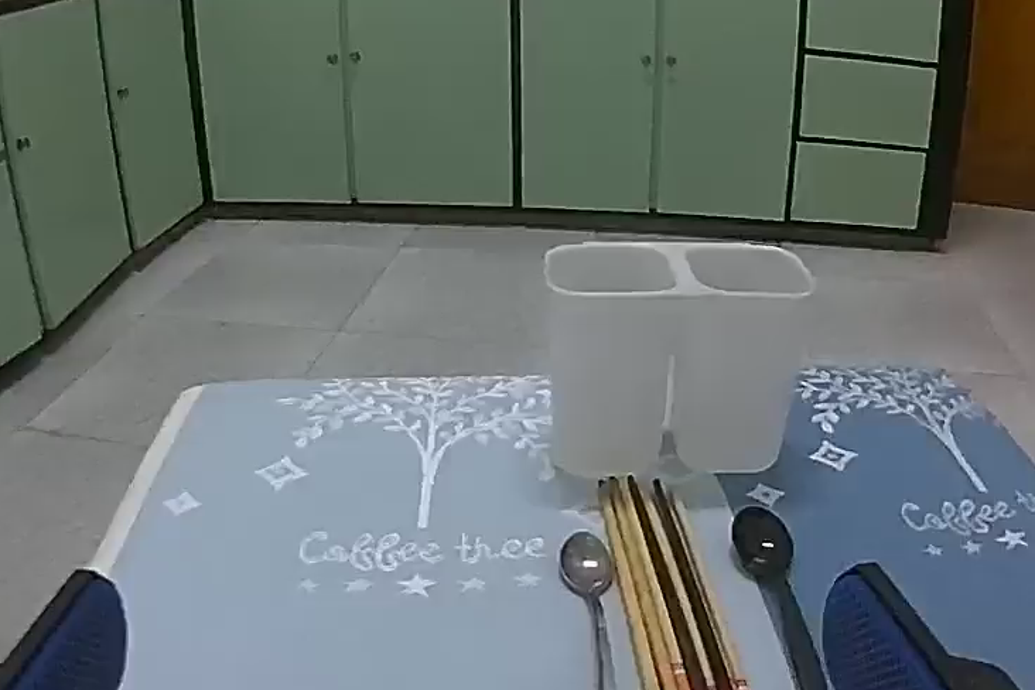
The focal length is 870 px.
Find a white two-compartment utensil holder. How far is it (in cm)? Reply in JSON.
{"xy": [676, 352], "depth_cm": 47.0}
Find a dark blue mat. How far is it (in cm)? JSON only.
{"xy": [970, 538], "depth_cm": 42.9}
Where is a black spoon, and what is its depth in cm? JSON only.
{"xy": [782, 608], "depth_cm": 39.1}
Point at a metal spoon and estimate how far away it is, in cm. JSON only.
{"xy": [595, 644], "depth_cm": 38.6}
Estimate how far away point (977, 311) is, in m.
1.818
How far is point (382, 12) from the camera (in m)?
2.157
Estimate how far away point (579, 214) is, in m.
2.306
